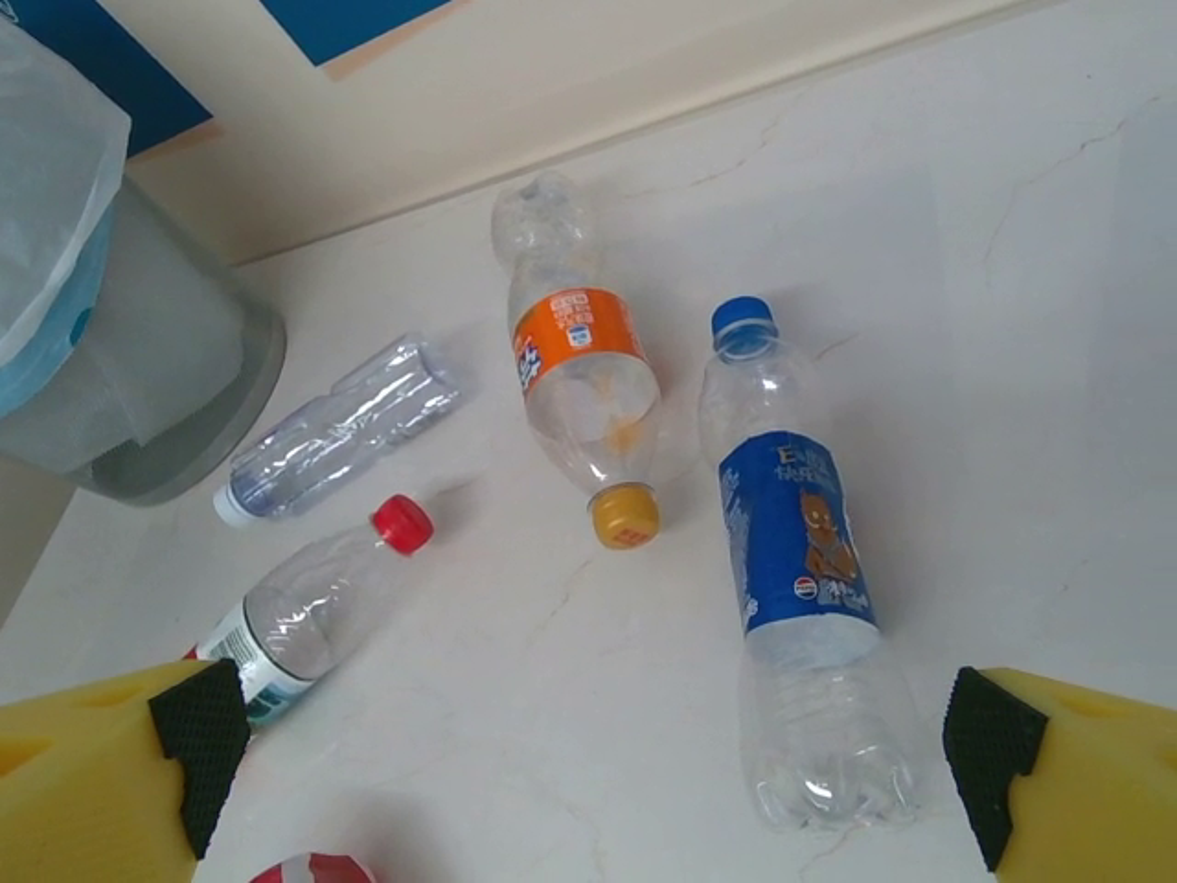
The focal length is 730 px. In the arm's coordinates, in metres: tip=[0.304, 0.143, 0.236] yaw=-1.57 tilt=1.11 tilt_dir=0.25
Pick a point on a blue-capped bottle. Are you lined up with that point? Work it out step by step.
Blue-capped bottle: pixel (828, 716)
Where the gripper would land if lowered straight down: (841, 829)
Offset right in the picture ≈ 0.003 m
Offset up in the picture ≈ 0.032 m
Picture right, in the arm's axes = (cos(yaw), sin(yaw)) = (cos(-1.57), sin(-1.57)) = (0.001, -1.000)
Picture up, in the arm's axes = (-sin(yaw), cos(yaw)) = (1.000, 0.001)
Move = offset right · picture right + offset up · picture up = 0.003 · (0.001, -1.000) + 0.032 · (1.000, 0.001) = (0.032, -0.003) m
New position = tip + move = (0.304, 0.143) + (0.032, -0.003) = (0.336, 0.140) m
Distance to move = √(0.032² + (-0.003)²) = 0.032 m
Lined up (within 0.02 m)? 0.032 ≥ 0.02, so no
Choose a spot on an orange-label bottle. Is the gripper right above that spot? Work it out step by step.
Orange-label bottle: pixel (574, 322)
Where the gripper would land if lowered straight down: (841, 829)
Offset right in the picture ≈ -0.087 m
Offset up in the picture ≈ 0.228 m
Picture right, in the arm's axes = (cos(yaw), sin(yaw)) = (cos(-1.57), sin(-1.57)) = (0.001, -1.000)
Picture up, in the arm's axes = (-sin(yaw), cos(yaw)) = (1.000, 0.001)
Move = offset right · picture right + offset up · picture up = -0.087 · (0.001, -1.000) + 0.228 · (1.000, 0.001) = (0.228, 0.087) m
New position = tip + move = (0.304, 0.143) + (0.228, 0.087) = (0.532, 0.230) m
Distance to move = √(0.228² + 0.087²) = 0.244 m
Lined up (within 0.02 m)? 0.244 ≥ 0.02, so no
